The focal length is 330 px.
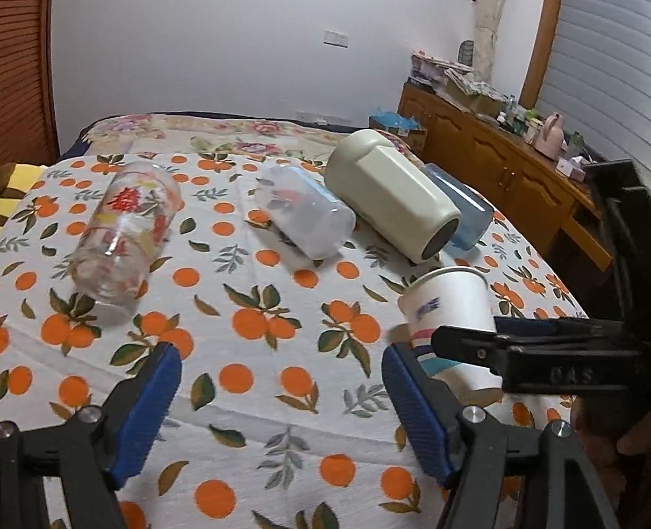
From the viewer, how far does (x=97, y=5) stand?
3.680ft

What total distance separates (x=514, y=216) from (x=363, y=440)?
1594mm

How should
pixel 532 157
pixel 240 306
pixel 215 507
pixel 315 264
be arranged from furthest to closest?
pixel 532 157
pixel 315 264
pixel 240 306
pixel 215 507

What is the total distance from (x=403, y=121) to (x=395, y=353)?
2.17m

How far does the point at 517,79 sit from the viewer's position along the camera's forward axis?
164.6 centimetres

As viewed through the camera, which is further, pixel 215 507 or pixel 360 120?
pixel 360 120

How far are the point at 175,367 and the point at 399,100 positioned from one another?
2601mm

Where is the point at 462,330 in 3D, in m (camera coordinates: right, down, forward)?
(0.077, 0.036, 0.170)

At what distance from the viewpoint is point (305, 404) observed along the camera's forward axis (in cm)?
18.7

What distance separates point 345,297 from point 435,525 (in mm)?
185

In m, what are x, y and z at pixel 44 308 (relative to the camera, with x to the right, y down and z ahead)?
(-0.200, 0.033, 0.172)

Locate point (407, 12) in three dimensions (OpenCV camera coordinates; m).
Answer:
(0.650, -1.760, 1.785)

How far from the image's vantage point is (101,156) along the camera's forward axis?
1.121 feet

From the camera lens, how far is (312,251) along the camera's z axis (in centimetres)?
27.7

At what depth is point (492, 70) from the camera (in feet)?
5.96

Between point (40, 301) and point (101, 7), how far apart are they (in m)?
2.12

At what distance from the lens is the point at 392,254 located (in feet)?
1.08

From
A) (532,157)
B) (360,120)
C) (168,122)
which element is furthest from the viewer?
(360,120)

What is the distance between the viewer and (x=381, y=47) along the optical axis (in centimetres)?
193.9

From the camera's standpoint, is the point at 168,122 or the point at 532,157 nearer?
the point at 168,122

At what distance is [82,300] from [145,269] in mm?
58

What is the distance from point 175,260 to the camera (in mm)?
246

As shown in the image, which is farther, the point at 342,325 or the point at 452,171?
the point at 452,171
